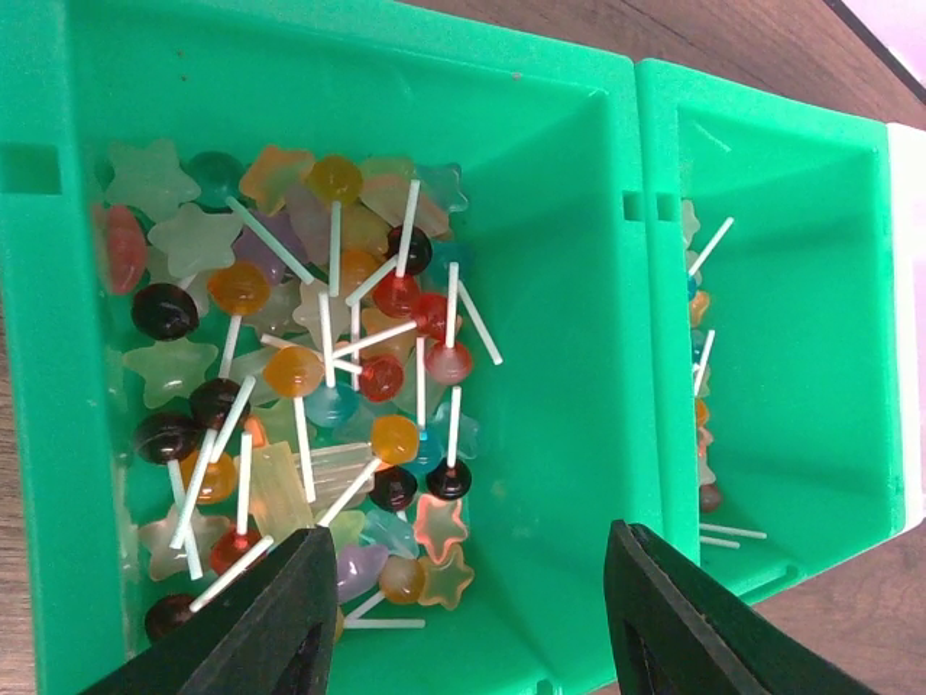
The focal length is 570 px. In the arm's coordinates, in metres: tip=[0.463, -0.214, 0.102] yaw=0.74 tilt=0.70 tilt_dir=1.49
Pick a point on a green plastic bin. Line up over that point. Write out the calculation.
Green plastic bin: pixel (573, 187)
Going straight down, the gripper lands at: (333, 481)
Error right in the picture ≈ 0.044 m
Error up in the picture ≈ 0.075 m
Picture right, in the arm's axes = (cos(yaw), sin(yaw)) = (cos(0.74), sin(0.74)) = (0.738, 0.674)
Picture up, in the arm's axes = (-sin(yaw), cos(yaw)) = (-0.674, 0.738)
Move = error right × picture right + error up × picture up = 0.044 × (0.738, 0.674) + 0.075 × (-0.674, 0.738) = (-0.018, 0.085) m
Goal = tip + move = (0.463, -0.214) + (-0.018, 0.085) = (0.445, -0.129) m
Distance to move = √((-0.018)² + 0.085²) = 0.087 m
Lined up before the move (within 0.02 m)? 0.087 ≥ 0.02, so no
